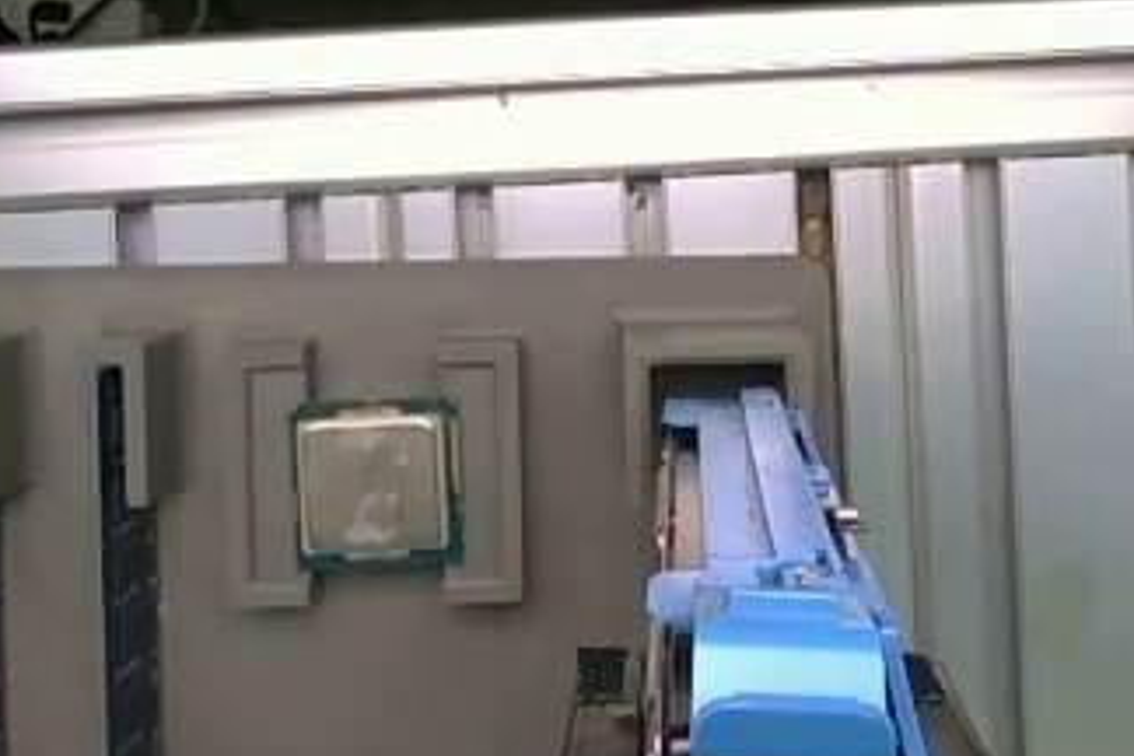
How much jaw opening does the processor require? Roughly is fine. About 4 cm
From where this photo was taken, how far away is the grey parts tray? Roughly is fine. About 32 cm
What's the distance from my viewpoint to the processor? Roughly is fine. About 30 cm
